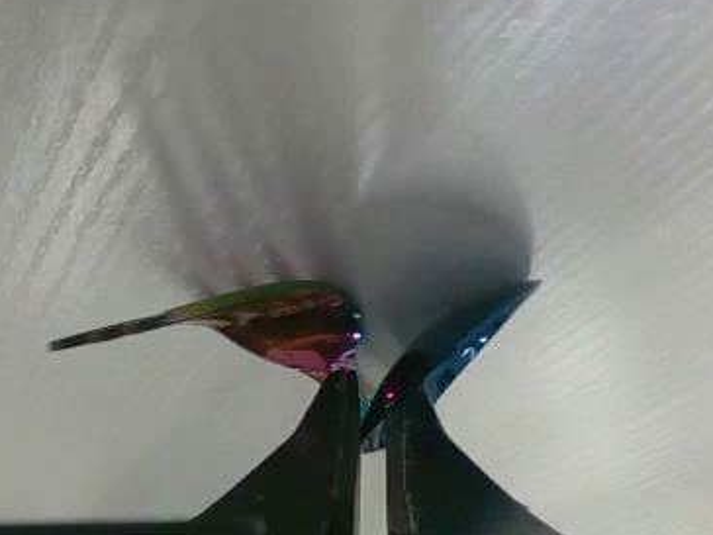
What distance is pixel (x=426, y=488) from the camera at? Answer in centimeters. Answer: I'd estimate 8.6 centimeters.
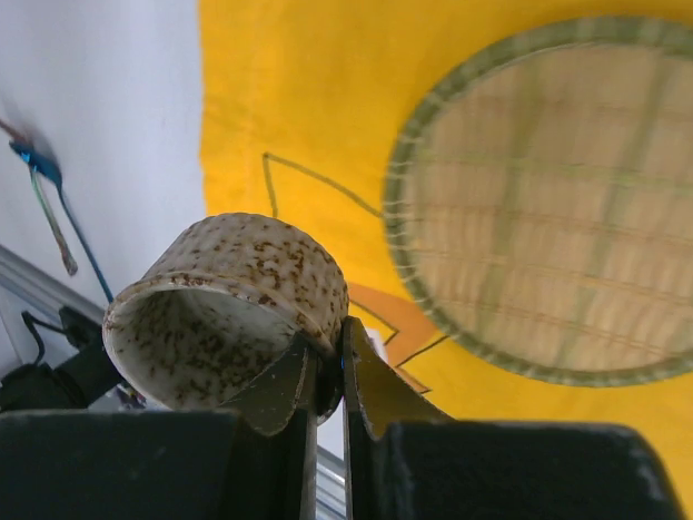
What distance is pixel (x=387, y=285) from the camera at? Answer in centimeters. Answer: I'd estimate 29.1 centimeters.
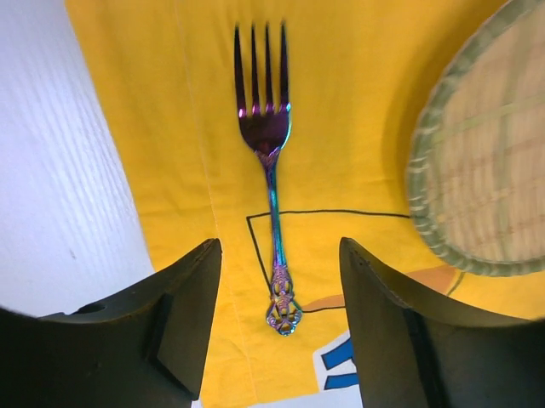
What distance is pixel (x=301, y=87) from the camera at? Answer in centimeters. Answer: I'd estimate 16.3 centimeters.
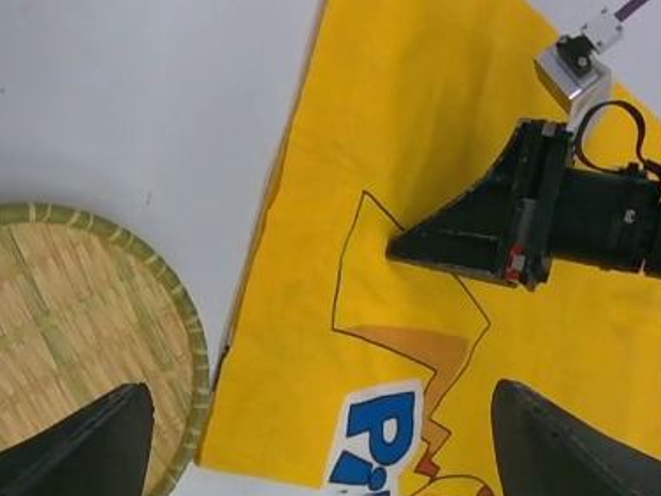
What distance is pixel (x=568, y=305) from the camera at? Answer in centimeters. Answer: I'd estimate 59.7 centimeters.
